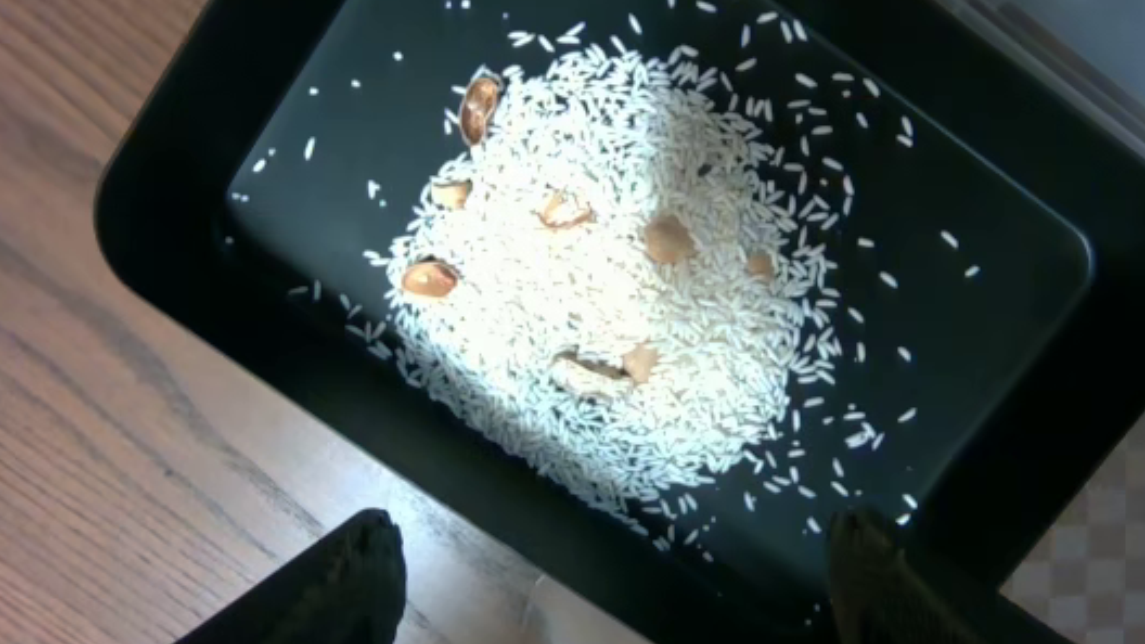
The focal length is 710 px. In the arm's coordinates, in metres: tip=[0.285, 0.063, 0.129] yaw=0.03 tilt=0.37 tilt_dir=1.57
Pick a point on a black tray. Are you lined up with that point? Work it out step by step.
Black tray: pixel (1050, 341)
Going straight down, the gripper lands at: (604, 363)
Error right in the image ≈ 0.147 m
Error up in the image ≈ 0.008 m
Image right, in the arm's axes = (cos(yaw), sin(yaw)) = (cos(0.03), sin(0.03)) = (1.000, 0.030)
Image up, in the arm's axes = (-sin(yaw), cos(yaw)) = (-0.030, 1.000)
Move = error right × image right + error up × image up = 0.147 × (1.000, 0.030) + 0.008 × (-0.030, 1.000) = (0.147, 0.012) m
Target = tip + move = (0.285, 0.063) + (0.147, 0.012) = (0.432, 0.075) m
Length of the move = √(0.147² + 0.012²) = 0.147 m
Lined up (within 0.02 m)? 0.147 ≥ 0.02, so no
